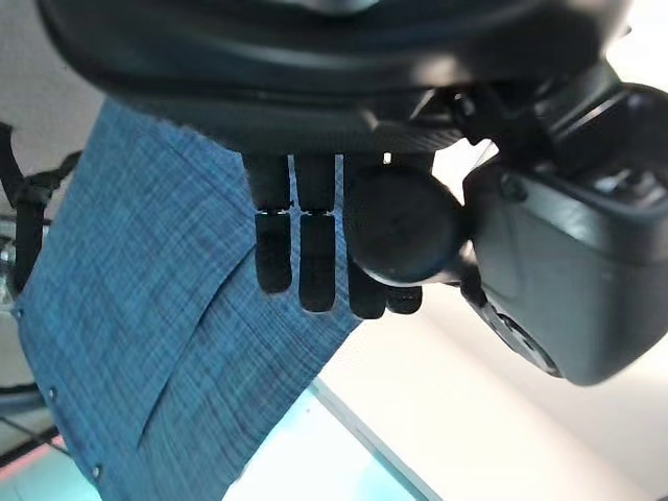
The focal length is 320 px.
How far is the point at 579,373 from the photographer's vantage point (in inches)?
2.90

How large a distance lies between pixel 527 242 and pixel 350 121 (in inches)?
1.73

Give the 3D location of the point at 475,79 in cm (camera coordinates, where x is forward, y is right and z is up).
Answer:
(5.4, 2.2, 3.1)

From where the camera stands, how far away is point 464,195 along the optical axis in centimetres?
7.5

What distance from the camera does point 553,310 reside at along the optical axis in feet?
0.228

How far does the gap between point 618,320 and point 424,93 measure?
0.188ft

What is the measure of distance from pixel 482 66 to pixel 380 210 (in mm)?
39

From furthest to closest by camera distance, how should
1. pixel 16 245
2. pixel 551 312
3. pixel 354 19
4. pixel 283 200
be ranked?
pixel 16 245
pixel 283 200
pixel 551 312
pixel 354 19

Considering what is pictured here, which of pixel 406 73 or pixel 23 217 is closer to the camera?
pixel 406 73

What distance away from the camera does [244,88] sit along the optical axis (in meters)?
0.051

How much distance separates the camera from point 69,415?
1.142 feet

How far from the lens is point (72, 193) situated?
1.187ft

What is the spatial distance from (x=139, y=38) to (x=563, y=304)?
8.8cm

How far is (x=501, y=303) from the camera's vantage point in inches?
3.28

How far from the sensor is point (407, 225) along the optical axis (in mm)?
79

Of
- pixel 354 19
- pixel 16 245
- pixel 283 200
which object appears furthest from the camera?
pixel 16 245

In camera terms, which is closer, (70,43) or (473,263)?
(70,43)

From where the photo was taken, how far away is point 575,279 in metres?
0.062

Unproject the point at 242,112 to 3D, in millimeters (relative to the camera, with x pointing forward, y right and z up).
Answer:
(57, -19, 27)

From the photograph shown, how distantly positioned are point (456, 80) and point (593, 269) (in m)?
0.042

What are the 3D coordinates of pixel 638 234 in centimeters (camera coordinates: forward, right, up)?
(5.1, 4.8, 0.5)

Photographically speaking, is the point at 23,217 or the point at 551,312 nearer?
the point at 551,312

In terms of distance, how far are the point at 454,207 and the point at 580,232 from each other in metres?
0.027
